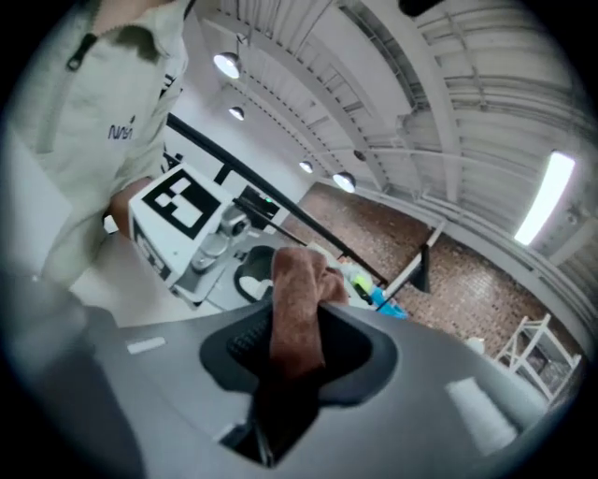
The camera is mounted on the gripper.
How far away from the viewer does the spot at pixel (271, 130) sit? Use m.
Approx. 4.451 m.
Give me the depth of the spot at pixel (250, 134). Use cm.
Approx. 429.7 cm.
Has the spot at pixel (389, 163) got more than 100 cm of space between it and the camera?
Yes.
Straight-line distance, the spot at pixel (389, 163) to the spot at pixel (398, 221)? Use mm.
Approx. 1332 mm.
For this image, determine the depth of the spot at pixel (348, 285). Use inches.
Approx. 26.4 in.
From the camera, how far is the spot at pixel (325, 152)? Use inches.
Approx. 151.8 in.
